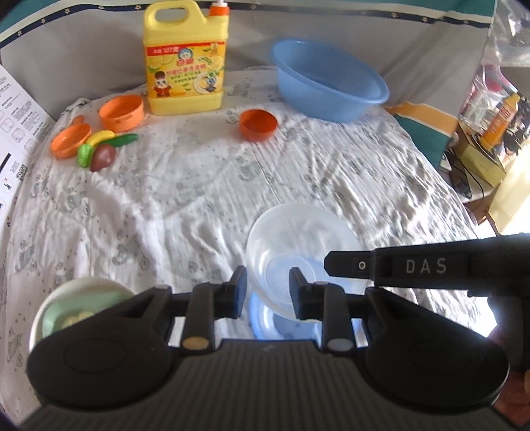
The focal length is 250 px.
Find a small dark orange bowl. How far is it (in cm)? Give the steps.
Location: (258, 124)
Endpoints: (239, 123), (276, 127)
Size in the image = sqrt((276 - 239)^2 + (127 - 123)^2) = 37 px
Physical size: about 6.4 cm
Distance from the camera = focal length * physical size / size in the image = 250 * 6.4 / 37 = 43.2 cm
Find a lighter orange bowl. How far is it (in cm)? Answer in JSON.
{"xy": [118, 109], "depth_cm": 40.3}
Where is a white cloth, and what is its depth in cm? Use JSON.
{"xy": [172, 214], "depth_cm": 29.8}
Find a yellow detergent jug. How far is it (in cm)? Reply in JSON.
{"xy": [185, 51], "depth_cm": 33.4}
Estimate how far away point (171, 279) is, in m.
0.25
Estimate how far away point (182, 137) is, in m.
0.38
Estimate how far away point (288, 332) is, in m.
0.24
